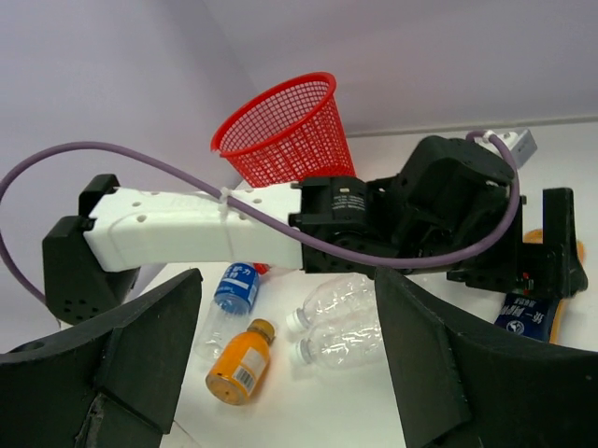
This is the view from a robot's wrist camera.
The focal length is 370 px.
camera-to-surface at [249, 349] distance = 505 millimetres
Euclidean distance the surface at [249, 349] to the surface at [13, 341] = 543 millimetres
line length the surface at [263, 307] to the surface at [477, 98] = 557 millimetres
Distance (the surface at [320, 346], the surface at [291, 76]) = 697 millimetres
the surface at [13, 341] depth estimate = 720 millimetres
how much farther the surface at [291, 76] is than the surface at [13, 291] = 229 millimetres
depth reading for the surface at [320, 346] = 514 millimetres
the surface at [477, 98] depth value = 697 millimetres
